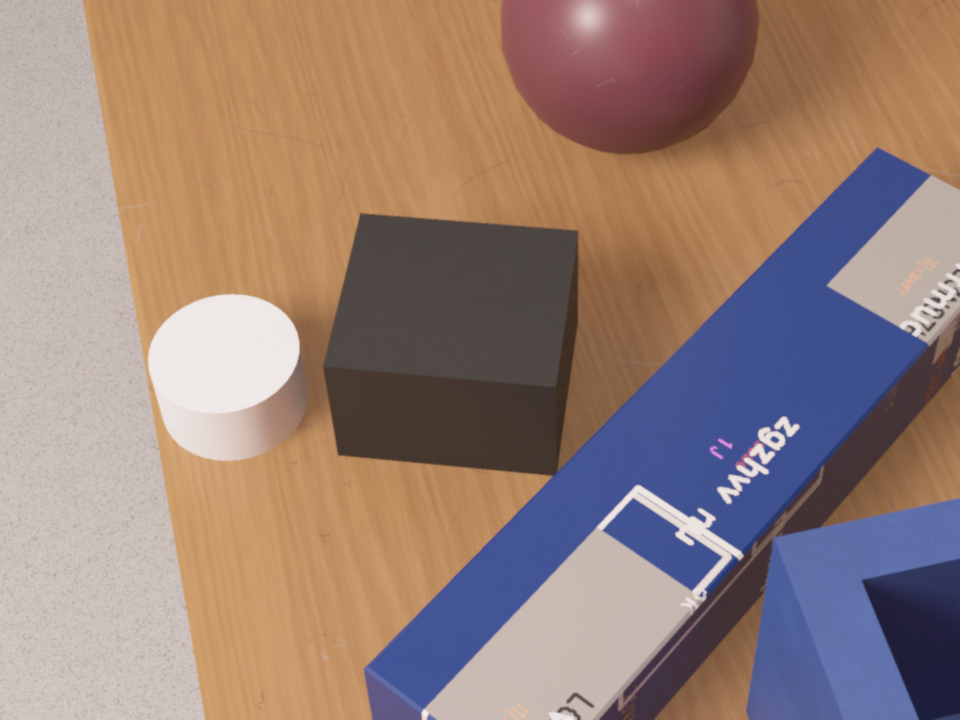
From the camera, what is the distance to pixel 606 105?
50.5cm

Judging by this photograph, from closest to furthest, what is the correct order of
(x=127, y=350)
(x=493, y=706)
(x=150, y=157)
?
1. (x=493, y=706)
2. (x=150, y=157)
3. (x=127, y=350)

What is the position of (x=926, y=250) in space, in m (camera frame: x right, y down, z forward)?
(0.114, -0.028, 0.476)

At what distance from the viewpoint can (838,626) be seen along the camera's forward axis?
0.364m

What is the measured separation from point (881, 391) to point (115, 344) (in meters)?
0.990

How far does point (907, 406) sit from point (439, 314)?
0.121 meters

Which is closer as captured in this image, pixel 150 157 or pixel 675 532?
pixel 675 532

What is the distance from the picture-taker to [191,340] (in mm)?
484

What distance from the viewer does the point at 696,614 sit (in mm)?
417

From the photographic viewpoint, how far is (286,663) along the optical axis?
44.8 cm

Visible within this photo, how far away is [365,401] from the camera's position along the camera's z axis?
465mm

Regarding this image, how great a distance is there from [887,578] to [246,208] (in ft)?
0.793

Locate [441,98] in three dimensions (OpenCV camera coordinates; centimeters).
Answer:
(-1.2, -7.9, 56.6)

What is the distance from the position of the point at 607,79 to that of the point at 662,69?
15 millimetres

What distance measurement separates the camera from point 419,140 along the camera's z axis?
555mm

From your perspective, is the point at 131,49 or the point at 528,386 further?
the point at 131,49

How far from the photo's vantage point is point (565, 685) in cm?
40.4

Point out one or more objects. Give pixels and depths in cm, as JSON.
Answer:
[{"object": "block", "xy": [454, 344], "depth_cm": 45.8}]
